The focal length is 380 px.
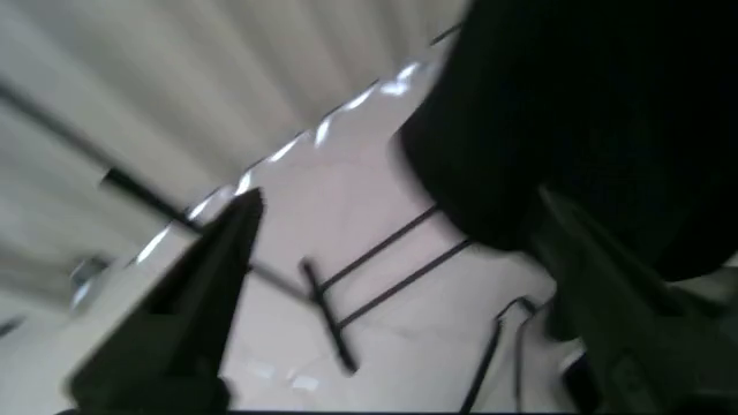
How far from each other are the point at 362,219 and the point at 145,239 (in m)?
0.950

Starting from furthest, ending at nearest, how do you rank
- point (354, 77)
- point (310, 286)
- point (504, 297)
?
point (354, 77) > point (310, 286) > point (504, 297)

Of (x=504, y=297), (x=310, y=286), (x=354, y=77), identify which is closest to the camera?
(x=504, y=297)

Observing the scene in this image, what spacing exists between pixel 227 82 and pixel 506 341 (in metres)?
1.188

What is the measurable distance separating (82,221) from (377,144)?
44.11 inches

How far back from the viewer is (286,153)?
1.579 metres

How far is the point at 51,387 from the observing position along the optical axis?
1388 millimetres

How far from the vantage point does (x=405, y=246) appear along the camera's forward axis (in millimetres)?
1170

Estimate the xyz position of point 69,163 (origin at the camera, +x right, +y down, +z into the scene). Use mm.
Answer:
(-967, -150, 1227)

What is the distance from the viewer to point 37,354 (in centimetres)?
149.7

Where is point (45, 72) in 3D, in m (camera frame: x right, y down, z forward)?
(-0.883, -0.380, 1.035)

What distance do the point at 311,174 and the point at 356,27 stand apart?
0.568 metres

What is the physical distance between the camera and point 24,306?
1393 millimetres

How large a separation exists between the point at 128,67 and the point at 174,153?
33.2 centimetres

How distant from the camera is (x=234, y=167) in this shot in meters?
1.546

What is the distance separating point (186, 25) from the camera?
1.127 meters

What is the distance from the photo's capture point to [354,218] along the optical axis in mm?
1302

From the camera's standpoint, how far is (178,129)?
1.320 metres

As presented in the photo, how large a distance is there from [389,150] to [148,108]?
0.828 metres

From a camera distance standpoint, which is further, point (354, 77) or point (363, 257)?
point (354, 77)

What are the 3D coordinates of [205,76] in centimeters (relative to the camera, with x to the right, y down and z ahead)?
(-52.8, -44.2, 125.3)

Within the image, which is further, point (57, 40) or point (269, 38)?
point (269, 38)

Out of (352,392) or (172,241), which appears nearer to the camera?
(352,392)
